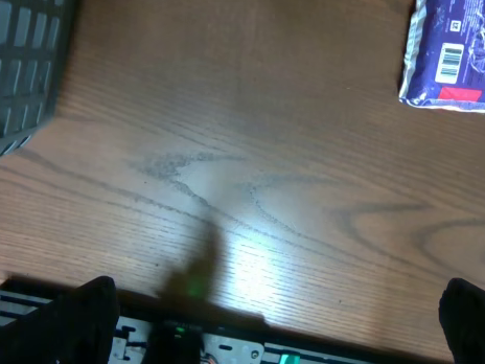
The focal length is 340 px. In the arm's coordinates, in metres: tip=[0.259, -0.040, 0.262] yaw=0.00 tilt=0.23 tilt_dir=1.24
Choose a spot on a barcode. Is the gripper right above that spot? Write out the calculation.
Barcode: at (453, 49)
Spot straight below the gripper: (256, 147)
Offset right in the image: about 0.170 m
Offset up in the image: about 0.094 m
Image right, in the arm's axes = (cos(yaw), sin(yaw)) = (cos(0.00), sin(0.00)) = (1.000, 0.000)
Image up, in the arm's axes = (-sin(yaw), cos(yaw)) = (0.000, 1.000)
Move = offset right * image right + offset up * image up = 0.170 * (1.000, 0.000) + 0.094 * (0.000, 1.000) = (0.170, 0.094) m
Goal = tip + move = (0.259, -0.040) + (0.170, 0.094) = (0.429, 0.054) m
Distance to move = sqrt(0.170^2 + 0.094^2) = 0.194 m
Lined up (within 0.02 m)? 0.194 >= 0.02, so no
